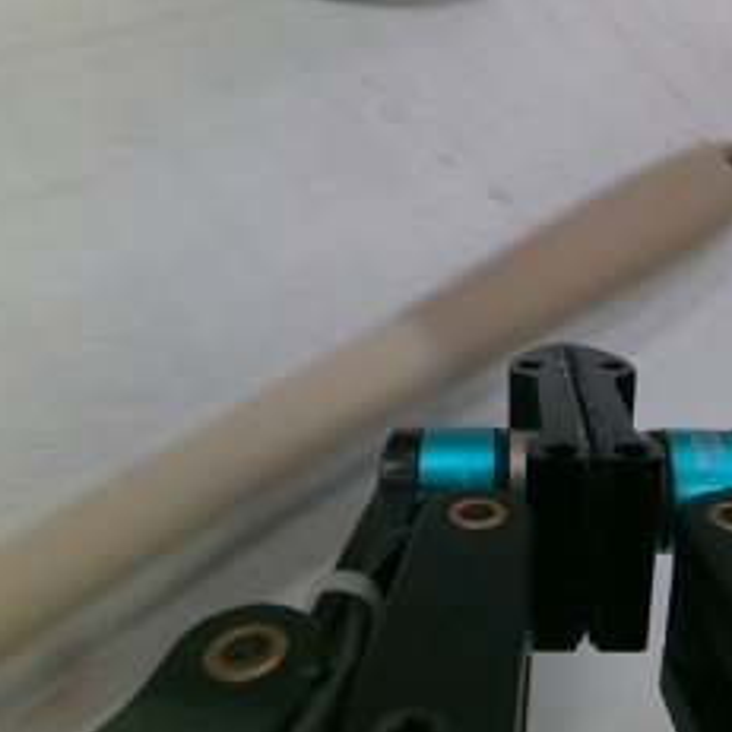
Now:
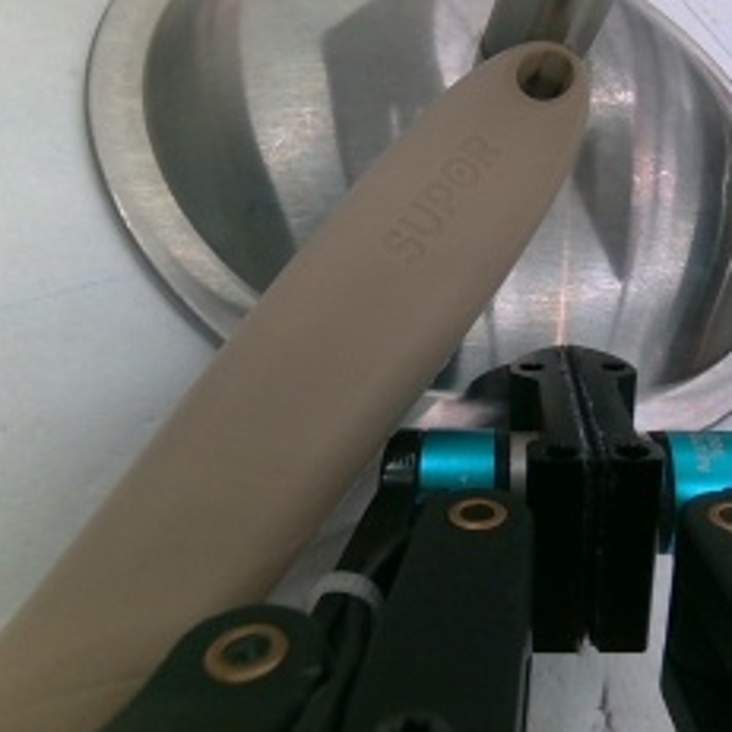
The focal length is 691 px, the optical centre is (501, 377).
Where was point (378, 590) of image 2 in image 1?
on the gripper
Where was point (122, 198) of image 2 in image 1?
out of view
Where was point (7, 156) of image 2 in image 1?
out of view
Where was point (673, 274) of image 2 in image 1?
out of view
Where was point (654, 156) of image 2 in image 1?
out of view
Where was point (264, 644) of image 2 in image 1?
on the gripper
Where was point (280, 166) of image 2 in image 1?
out of view
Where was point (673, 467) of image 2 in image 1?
on the gripper
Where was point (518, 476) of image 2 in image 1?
on the gripper
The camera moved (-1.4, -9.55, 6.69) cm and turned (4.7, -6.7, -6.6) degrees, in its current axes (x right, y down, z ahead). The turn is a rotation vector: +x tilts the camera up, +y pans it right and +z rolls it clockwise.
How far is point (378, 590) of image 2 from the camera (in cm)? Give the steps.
In image 1: it moves with the camera, so can't triangulate
Estimated depth ≈ 6.7 cm
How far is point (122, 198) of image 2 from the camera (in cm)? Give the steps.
In image 1: out of view, so can't triangulate
Estimated depth ≈ 10.7 cm
